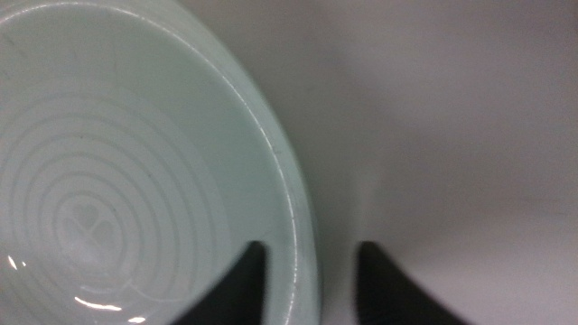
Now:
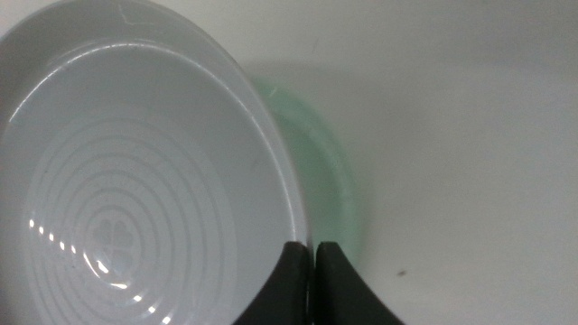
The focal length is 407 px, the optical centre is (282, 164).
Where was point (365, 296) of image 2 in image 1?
on the gripper
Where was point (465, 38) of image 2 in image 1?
out of view
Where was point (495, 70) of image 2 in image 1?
out of view
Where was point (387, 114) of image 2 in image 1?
[371, 22]
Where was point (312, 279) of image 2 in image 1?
on the gripper
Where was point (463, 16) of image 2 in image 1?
out of view
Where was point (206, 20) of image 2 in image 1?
out of view
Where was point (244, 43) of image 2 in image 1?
out of view
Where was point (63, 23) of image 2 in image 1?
out of view
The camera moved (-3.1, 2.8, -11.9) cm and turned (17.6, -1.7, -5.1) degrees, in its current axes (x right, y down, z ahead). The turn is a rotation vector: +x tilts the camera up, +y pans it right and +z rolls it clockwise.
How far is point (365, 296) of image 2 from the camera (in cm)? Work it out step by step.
In image 1: it moves with the camera, so can't triangulate
Estimated depth ≈ 8.6 cm
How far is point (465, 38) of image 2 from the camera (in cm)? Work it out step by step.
In image 1: out of view, so can't triangulate
Estimated depth ≈ 23.0 cm
